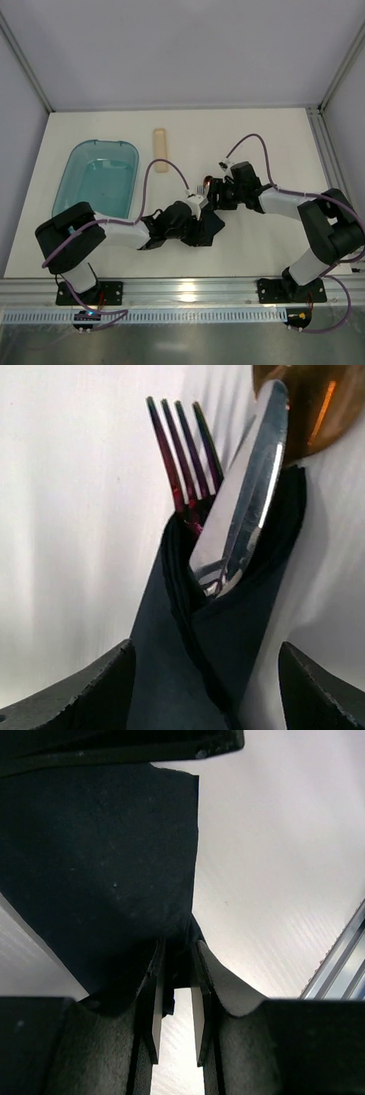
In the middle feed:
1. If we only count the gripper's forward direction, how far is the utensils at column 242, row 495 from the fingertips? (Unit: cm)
2.3
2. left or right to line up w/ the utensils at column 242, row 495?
right
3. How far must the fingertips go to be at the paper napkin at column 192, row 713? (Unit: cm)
3.6
